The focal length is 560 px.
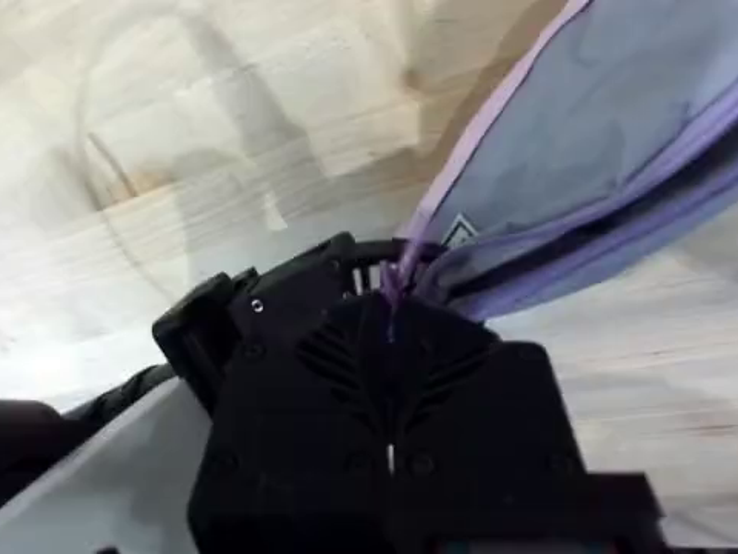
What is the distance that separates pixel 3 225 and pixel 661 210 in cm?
43.2

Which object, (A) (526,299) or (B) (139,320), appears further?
(B) (139,320)

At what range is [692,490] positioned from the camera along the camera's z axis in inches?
14.14

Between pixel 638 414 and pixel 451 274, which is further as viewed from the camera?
pixel 638 414

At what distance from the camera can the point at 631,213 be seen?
0.183 metres

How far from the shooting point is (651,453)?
353 mm

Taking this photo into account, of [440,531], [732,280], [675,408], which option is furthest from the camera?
[675,408]

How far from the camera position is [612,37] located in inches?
7.19

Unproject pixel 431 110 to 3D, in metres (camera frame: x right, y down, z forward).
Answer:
(0.031, -0.082, 0.276)

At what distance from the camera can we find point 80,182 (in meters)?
0.372

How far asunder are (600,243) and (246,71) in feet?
0.659

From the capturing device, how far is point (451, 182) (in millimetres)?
244

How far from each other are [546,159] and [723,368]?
18.9 centimetres

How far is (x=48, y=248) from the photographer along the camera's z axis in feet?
1.365

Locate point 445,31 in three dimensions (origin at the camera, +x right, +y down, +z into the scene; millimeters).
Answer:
(35, -112, 254)

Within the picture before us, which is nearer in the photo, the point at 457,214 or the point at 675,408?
the point at 457,214

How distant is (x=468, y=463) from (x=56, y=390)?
50.8cm

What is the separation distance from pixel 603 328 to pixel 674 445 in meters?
0.099

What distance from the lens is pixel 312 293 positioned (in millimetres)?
229

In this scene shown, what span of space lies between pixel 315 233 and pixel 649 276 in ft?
0.611

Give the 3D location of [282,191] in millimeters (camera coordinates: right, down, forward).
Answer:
(-50, -50, 329)

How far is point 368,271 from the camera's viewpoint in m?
0.235

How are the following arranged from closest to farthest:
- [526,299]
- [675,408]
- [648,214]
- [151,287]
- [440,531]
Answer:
[440,531] → [648,214] → [526,299] → [675,408] → [151,287]
